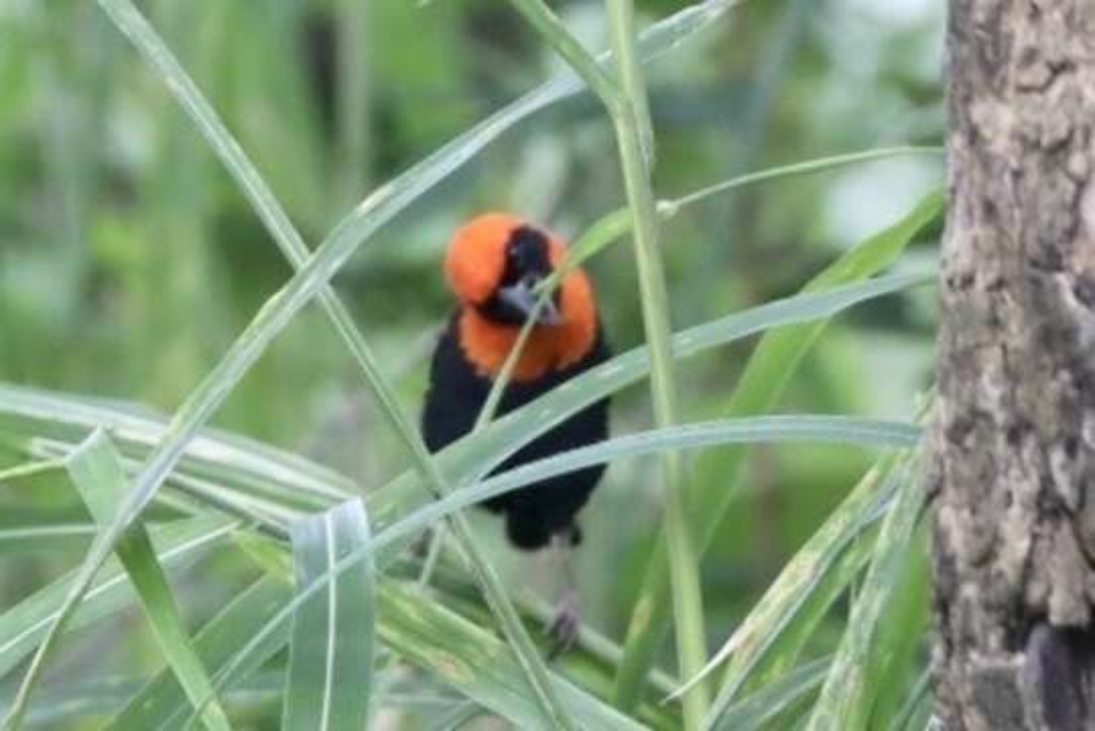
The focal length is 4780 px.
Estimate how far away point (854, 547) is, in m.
0.854
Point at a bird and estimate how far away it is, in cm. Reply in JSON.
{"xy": [541, 366], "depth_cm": 125.9}
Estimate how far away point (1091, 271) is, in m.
0.780
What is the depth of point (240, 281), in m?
1.458
